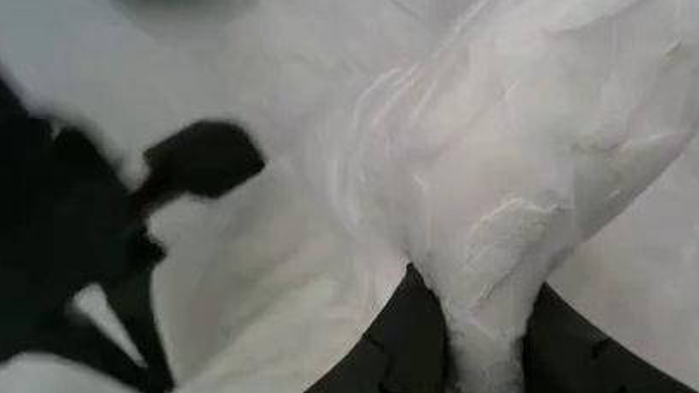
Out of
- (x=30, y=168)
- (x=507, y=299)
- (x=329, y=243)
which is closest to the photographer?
(x=507, y=299)

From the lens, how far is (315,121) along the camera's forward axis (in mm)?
330

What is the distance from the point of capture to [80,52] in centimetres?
39.5

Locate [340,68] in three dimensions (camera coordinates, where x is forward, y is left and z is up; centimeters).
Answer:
(32.9, 0.4, 7.5)

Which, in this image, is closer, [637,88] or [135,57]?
[637,88]

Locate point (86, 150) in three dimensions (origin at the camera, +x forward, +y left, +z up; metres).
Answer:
(0.194, 0.086, 0.015)

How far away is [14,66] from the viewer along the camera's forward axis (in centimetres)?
41.2

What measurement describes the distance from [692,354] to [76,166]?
26.9cm

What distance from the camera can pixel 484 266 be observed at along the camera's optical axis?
8.1 cm

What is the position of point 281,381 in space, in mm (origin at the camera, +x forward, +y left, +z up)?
(319, 37, -104)

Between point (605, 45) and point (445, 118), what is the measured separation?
1.09 inches

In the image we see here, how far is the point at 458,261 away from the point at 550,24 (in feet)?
0.133

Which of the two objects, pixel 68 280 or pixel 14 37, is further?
pixel 14 37

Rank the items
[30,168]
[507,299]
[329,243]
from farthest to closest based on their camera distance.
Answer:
[329,243] > [30,168] > [507,299]

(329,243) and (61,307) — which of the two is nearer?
(61,307)

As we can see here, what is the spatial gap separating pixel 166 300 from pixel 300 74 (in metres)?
0.157

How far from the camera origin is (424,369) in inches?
2.54

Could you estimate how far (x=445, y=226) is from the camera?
87 millimetres

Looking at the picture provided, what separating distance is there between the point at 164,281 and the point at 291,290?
81 mm

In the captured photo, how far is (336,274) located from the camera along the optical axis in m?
0.320

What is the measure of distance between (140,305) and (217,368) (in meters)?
0.094

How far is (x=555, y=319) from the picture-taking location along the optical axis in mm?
76

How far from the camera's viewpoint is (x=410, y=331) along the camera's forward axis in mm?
74
